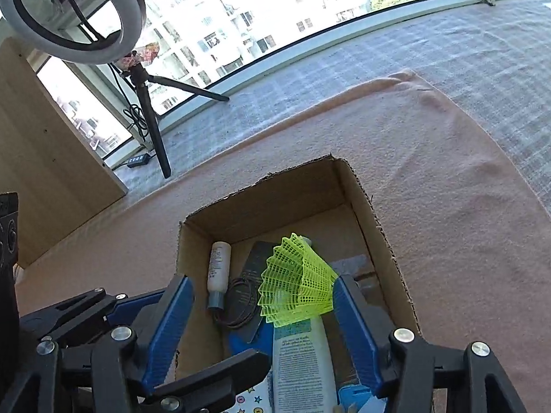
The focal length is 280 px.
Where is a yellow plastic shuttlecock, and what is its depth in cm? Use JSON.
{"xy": [283, 280], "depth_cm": 19.1}
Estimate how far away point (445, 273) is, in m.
0.189
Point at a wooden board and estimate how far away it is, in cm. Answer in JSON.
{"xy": [26, 162], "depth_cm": 41.5}
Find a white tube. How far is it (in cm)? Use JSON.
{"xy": [219, 269], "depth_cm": 26.3}
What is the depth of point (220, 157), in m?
0.410
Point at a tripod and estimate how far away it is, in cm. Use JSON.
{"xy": [139, 75], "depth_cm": 38.3}
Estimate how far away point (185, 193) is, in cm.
40.1
